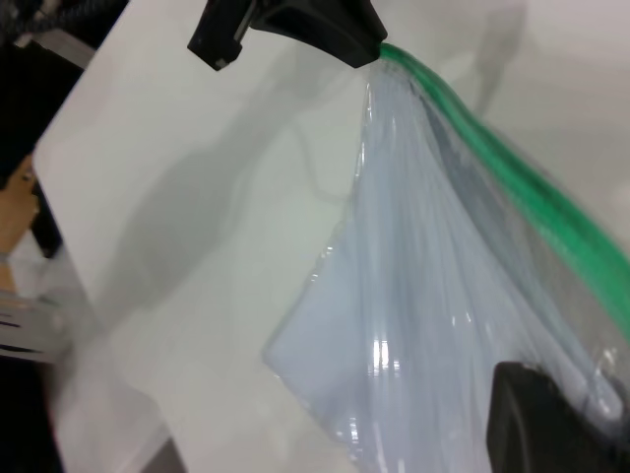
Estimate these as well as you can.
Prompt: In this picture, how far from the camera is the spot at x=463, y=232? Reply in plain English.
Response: It's about 349 mm away.

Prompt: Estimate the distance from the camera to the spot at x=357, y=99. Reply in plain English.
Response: It's 449 mm away.

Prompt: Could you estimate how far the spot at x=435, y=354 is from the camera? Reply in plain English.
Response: It's 350 mm away.

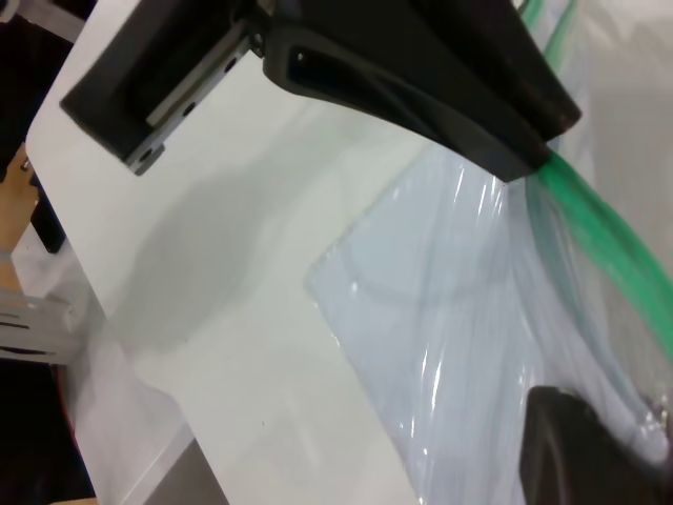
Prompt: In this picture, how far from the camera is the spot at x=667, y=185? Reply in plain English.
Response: It's about 299 mm away.

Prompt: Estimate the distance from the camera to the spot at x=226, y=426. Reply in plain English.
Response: It's 454 mm away.

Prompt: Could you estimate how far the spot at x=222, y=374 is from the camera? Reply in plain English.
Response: It's 469 mm away.

